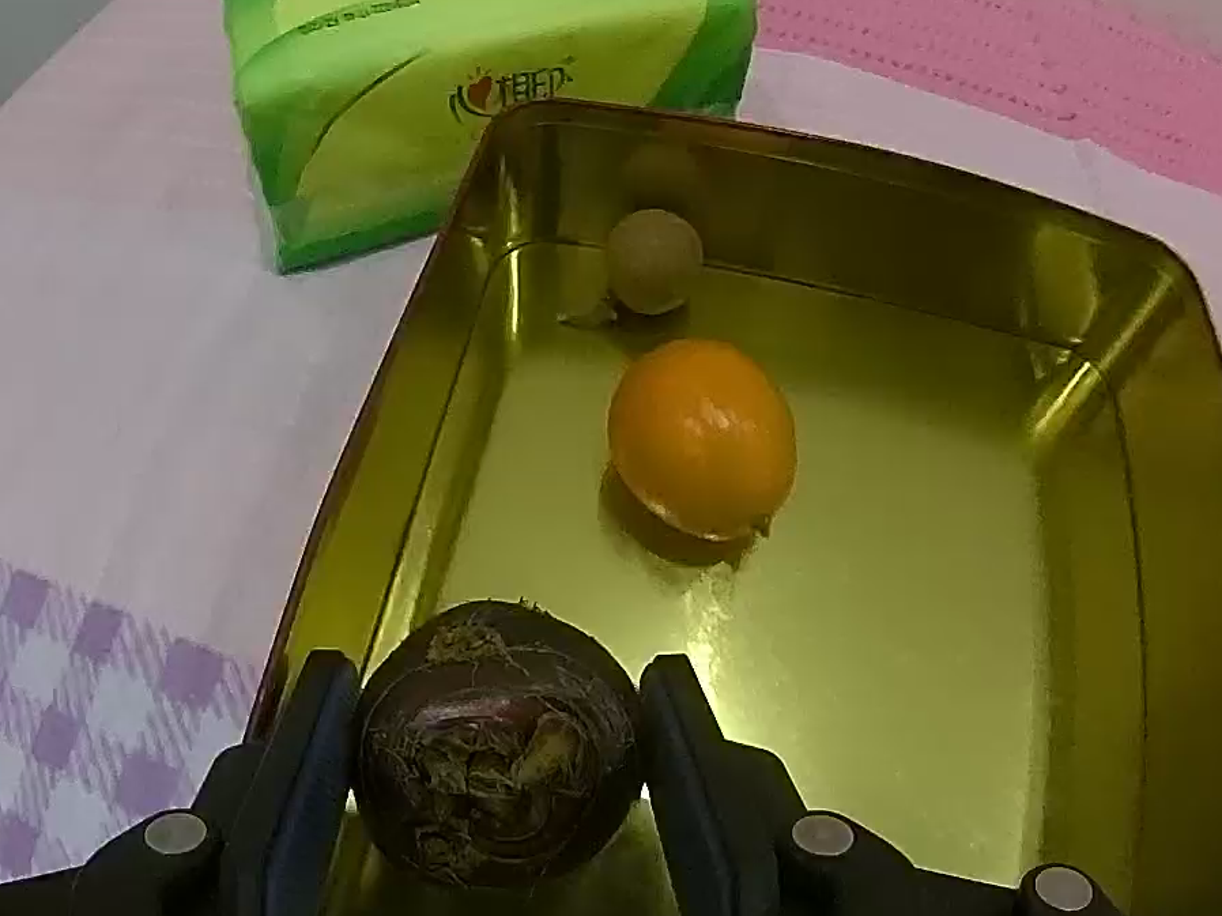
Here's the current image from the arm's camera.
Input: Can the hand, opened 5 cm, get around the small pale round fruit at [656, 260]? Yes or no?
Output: Yes.
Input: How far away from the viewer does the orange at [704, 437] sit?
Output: The depth is 15.4 cm.
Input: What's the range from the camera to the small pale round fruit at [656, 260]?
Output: It's about 19.0 cm away.
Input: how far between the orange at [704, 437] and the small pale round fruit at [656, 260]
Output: Around 5.5 cm.
